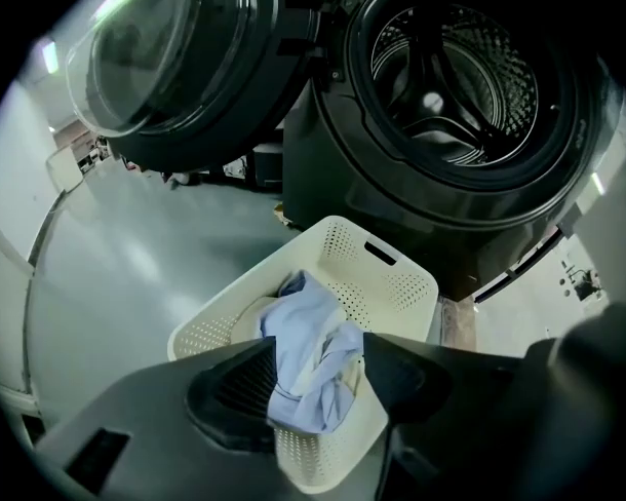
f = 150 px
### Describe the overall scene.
A wide-angle view shows a dark front-loading machine with its round door open and a metal drum inside. Below it, a gripper is at a perforated basket holding light-coloured fabric. A smooth grey floor and pale walls stretch into the background.

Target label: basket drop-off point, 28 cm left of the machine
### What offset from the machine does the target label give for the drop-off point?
28 cm to the left

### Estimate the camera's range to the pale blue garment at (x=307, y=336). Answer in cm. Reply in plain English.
I'd estimate 21.3 cm.

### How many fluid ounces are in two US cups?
Two US cups contain 16 US fluid ounces.

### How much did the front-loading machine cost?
The photo can't show what the machine cost, so I can't tell.

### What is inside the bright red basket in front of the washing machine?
The basket is actually cream-white, not red, and it holds some clothing.

